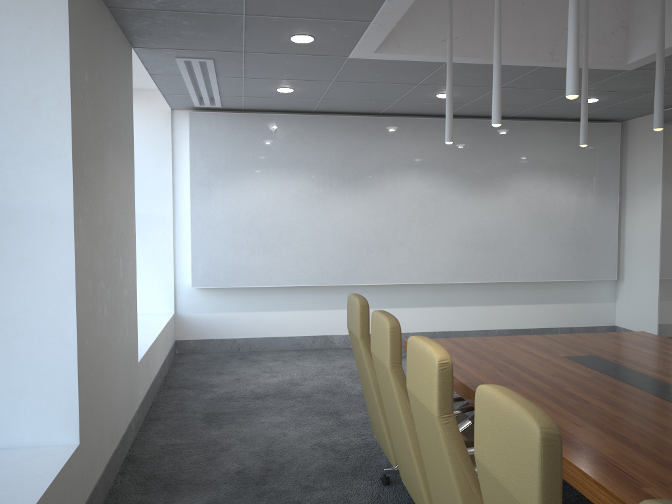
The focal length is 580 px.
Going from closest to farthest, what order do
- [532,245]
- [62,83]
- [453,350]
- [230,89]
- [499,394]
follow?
1. [499,394]
2. [62,83]
3. [453,350]
4. [230,89]
5. [532,245]

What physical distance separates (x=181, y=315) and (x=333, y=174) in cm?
300

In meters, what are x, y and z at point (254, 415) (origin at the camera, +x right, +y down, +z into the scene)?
(-0.81, 1.62, 5.76)

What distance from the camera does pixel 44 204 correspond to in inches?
133

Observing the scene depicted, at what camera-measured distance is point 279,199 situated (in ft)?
27.4

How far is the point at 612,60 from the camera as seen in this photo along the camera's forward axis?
19.1 feet

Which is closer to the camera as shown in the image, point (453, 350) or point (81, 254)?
point (81, 254)

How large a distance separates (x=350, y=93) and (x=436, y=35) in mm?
1865

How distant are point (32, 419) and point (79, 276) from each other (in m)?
0.87

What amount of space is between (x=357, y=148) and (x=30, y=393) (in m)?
5.97

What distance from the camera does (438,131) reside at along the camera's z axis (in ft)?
28.4

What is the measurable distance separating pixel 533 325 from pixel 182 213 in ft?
18.7

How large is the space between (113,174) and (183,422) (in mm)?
2501

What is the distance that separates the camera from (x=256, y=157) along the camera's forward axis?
8.26m

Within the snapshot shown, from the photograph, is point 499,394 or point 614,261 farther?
point 614,261

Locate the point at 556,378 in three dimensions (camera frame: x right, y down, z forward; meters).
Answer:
(1.44, 0.83, 3.80)

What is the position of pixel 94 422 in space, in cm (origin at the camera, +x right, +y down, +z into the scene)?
(-158, 111, 381)

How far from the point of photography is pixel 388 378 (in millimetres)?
3172

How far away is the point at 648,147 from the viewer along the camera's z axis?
8.74m

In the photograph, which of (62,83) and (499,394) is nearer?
(499,394)

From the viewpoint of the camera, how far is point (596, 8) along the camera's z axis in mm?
5771

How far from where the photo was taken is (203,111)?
8312mm

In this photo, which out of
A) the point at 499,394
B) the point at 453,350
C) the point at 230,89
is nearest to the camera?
the point at 499,394
